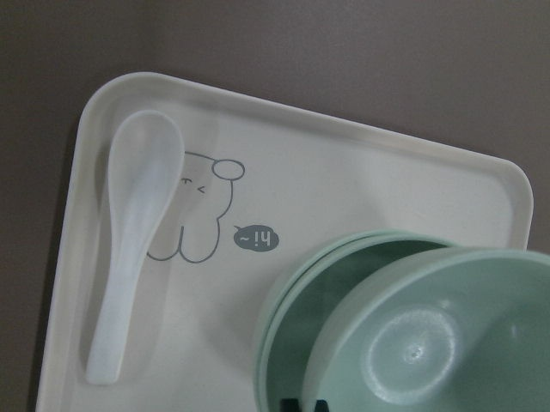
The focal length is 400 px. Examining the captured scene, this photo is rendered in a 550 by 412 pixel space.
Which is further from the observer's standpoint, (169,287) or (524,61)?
(524,61)

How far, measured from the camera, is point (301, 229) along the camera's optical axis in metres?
0.252

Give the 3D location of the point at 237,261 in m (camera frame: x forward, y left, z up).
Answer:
(0.240, 0.023, -0.032)

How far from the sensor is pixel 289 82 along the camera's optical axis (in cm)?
24.4

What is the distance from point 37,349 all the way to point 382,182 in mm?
225

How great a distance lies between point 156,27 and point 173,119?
5.0cm

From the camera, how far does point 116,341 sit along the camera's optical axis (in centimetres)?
20.6

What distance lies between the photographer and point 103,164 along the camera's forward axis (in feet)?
0.686

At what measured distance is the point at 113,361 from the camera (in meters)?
0.208

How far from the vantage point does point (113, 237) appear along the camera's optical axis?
0.205 meters

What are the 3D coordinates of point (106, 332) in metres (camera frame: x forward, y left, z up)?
(0.204, 0.086, -0.064)

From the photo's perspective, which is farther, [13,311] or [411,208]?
[411,208]

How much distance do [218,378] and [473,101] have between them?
0.256 meters

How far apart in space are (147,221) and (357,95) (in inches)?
5.99

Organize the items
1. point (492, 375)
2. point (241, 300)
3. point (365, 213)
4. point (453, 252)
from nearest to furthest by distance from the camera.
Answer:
point (453, 252), point (492, 375), point (241, 300), point (365, 213)

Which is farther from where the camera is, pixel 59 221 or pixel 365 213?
pixel 365 213

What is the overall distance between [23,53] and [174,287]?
144 mm

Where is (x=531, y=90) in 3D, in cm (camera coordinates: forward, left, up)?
(30.5, -19.6, 9.0)

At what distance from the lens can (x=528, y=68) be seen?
302 millimetres

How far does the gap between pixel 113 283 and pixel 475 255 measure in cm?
17.4

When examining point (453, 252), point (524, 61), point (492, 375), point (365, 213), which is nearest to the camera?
point (453, 252)

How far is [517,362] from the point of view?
0.197 meters

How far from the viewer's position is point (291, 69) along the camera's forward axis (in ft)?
0.799
